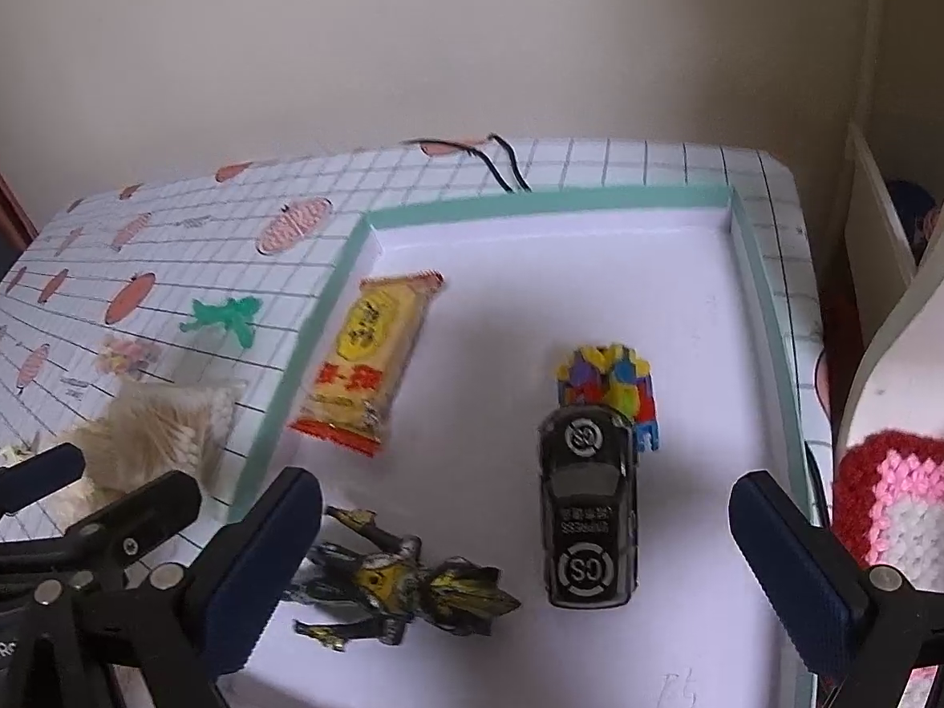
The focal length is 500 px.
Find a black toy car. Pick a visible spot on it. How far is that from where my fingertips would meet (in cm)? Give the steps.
Where the fingertips would meet: at (525, 464), depth ≈ 12.9 cm
Black toy car: at (585, 443), depth ≈ 15.7 cm
Ahead = object depth - fingertip depth = 15.7 - 12.9 = 2.8 cm
Right of the fingertips ≈ 2.0 cm
Down from the fingertips ≈ 0.1 cm
Straight-line distance = sqrt(ahead^2 + right^2 + down^2) = sqrt(2.8^2 + 2.0^2 + 0.1^2) = 3.4 cm
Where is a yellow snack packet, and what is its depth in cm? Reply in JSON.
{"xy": [358, 375], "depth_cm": 22.1}
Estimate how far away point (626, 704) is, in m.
0.134
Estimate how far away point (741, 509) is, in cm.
9.6
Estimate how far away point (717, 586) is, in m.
0.156
